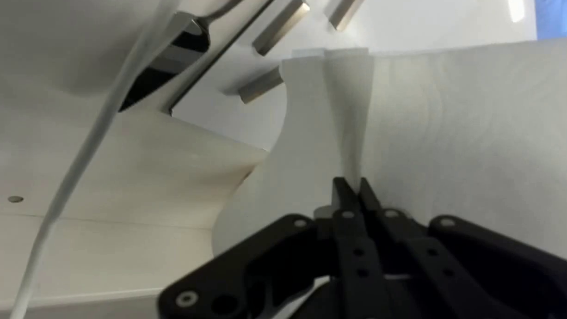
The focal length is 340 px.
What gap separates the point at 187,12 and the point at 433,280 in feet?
0.902

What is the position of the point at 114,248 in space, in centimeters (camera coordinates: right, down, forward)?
(-26.6, 13.9, 53.6)

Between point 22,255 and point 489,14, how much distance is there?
26.66 inches

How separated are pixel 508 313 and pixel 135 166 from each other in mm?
418

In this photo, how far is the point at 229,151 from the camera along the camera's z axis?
0.459 metres

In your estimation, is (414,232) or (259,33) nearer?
(414,232)

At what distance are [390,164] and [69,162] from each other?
35.4 cm

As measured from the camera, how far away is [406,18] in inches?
14.62

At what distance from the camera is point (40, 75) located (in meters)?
0.284

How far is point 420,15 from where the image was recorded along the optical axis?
376mm

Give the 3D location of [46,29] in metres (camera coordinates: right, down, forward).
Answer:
(-0.177, -0.097, 0.256)

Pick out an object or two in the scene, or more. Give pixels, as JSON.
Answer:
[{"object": "thin plain white napkin", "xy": [455, 143]}]

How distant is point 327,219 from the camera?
0.133m

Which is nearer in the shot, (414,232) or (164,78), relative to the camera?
(414,232)

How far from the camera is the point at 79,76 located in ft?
0.973

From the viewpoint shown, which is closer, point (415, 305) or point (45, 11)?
point (415, 305)

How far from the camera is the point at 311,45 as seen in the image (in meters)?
0.356

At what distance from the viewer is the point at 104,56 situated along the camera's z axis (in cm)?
28.9
